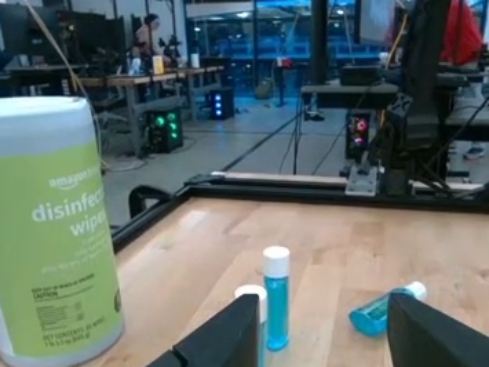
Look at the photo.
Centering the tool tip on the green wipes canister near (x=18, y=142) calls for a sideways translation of 195 mm to the left.
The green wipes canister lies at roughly 311 mm from the camera.
